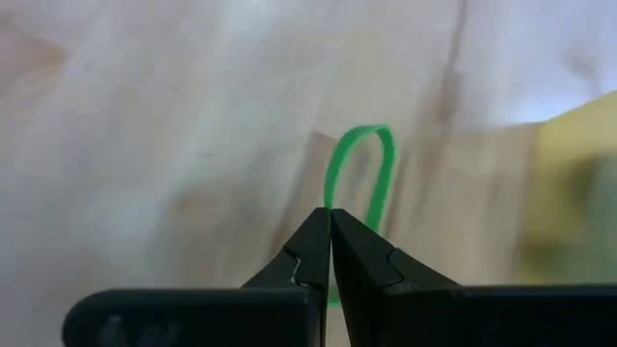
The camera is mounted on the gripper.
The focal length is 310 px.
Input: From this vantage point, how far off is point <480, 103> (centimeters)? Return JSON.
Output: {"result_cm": 16.3}
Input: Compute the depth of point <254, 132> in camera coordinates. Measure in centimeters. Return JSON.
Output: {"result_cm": 12.1}
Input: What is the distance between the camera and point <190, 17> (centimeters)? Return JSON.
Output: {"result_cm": 11.9}
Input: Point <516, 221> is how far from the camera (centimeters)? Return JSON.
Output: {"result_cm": 15.8}
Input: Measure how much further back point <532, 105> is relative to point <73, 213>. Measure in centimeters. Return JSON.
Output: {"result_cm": 8.0}
